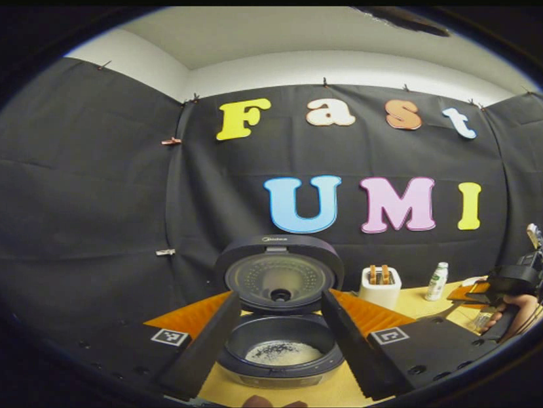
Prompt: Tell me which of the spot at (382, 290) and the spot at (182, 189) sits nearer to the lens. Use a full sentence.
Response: Between the spot at (382, 290) and the spot at (182, 189), the one that comes first in depth is the spot at (382, 290).

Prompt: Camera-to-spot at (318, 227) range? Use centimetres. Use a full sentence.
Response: The image puts the spot at (318, 227) at a depth of 92.3 cm.

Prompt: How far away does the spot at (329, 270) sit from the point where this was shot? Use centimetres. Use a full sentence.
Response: Measured from the camera, the spot at (329, 270) is 35.8 cm away.

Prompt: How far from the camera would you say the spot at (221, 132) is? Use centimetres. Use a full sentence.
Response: The distance between the camera and the spot at (221, 132) comes out to 100.4 cm.

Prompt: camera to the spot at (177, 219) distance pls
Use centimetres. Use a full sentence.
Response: In this image, the depth of the spot at (177, 219) is roughly 102.9 cm.

